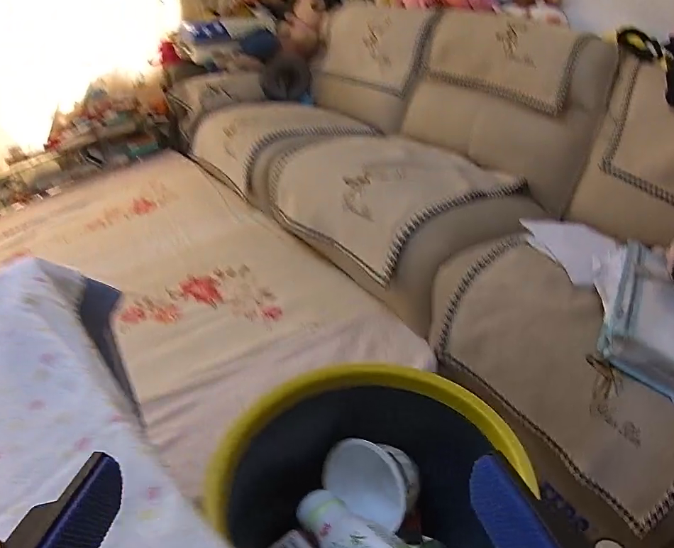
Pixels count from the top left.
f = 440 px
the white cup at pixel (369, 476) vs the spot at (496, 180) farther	the spot at (496, 180)
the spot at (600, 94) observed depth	41.0 inches
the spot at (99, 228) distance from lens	60.2 inches
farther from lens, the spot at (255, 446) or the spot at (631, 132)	the spot at (631, 132)
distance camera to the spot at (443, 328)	35.2 inches
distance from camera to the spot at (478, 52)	51.2 inches
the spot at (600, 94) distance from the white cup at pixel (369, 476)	49.7 inches
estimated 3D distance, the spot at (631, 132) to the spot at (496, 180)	17.3 inches
